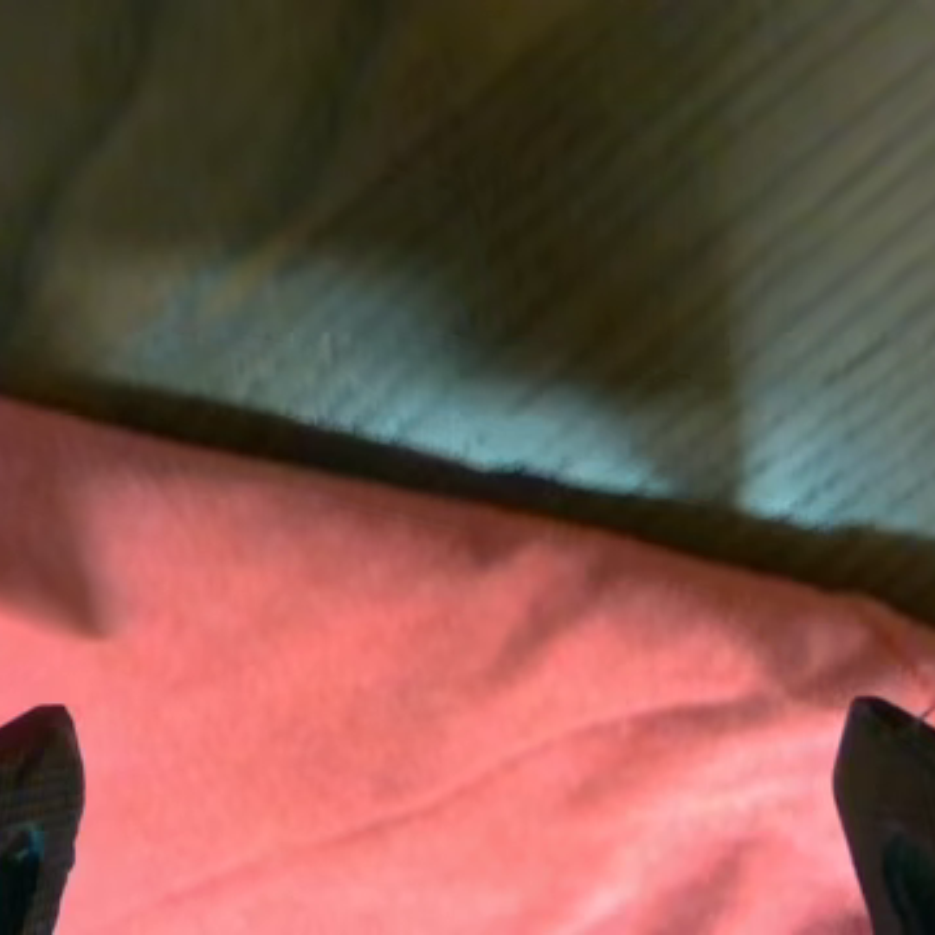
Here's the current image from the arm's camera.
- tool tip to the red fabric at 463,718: 2 centimetres
